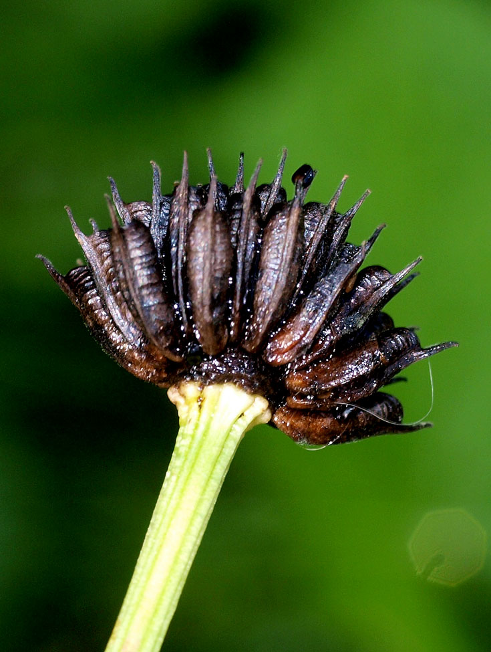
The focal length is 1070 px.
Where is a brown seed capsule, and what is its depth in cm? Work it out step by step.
Position in the image: (250, 300)
Opposite edges: (73, 227), (441, 350)
Size in the image = sqrt((441 - 73)^2 + (350 - 227)^2) = 388 px
Actual size: about 2.0 cm
Distance = focal length * actual size / size in the image = 1070 * 2.0 / 388 = 5.5 cm
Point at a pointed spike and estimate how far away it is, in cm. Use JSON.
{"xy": [276, 182], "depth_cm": 5.5}
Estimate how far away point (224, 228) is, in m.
0.053
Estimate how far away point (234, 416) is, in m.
0.054
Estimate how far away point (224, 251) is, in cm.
5.3
